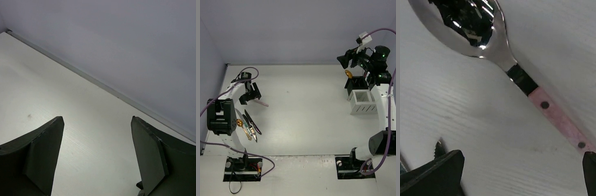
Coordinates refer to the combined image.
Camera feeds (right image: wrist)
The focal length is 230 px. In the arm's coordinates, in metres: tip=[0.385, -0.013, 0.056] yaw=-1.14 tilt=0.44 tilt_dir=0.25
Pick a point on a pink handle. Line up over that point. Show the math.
Pink handle: at (559, 121)
Going straight down, the gripper lands at: (520, 131)
Offset right in the picture ≈ 0.031 m
Offset up in the picture ≈ 0.009 m
Picture right, in the arm's axes = (cos(yaw), sin(yaw)) = (cos(-1.14), sin(-1.14)) = (0.418, -0.909)
Picture up, in the arm's axes = (-sin(yaw), cos(yaw)) = (0.909, 0.418)
Move = offset right × picture right + offset up × picture up = 0.031 × (0.418, -0.909) + 0.009 × (0.909, 0.418) = (0.021, -0.024) m
New position = tip + move = (0.385, -0.013) + (0.021, -0.024) = (0.406, -0.037) m
Distance to move = √(0.021² + (-0.024)²) = 0.032 m
Lined up to begin with (within 0.02 m)? 0.032 ≥ 0.02, so no
